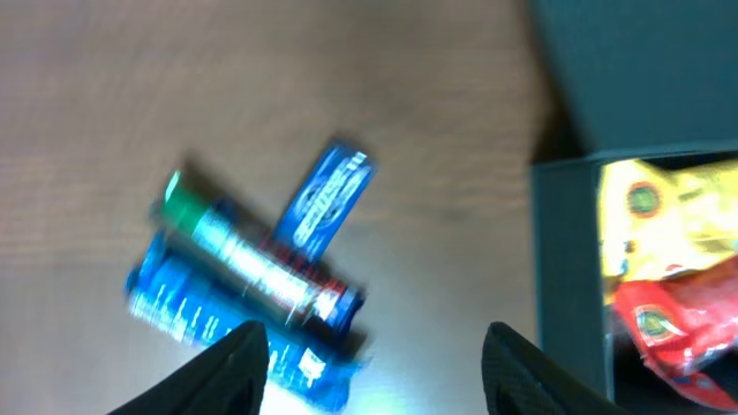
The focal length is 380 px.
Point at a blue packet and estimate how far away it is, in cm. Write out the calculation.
Position in the image: (339, 178)
Edge pixels: (293, 248), (357, 150)
Size in pixels = sqrt((357 - 293)^2 + (248 - 150)^2) = 117 px
Actual size: about 8.6 cm
Distance = focal length * actual size / size in pixels = 380 * 8.6 / 117 = 27.9 cm
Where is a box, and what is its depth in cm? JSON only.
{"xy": [641, 57], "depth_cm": 26.3}
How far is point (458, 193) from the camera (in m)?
0.307
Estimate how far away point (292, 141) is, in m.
0.291
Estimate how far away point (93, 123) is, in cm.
27.6
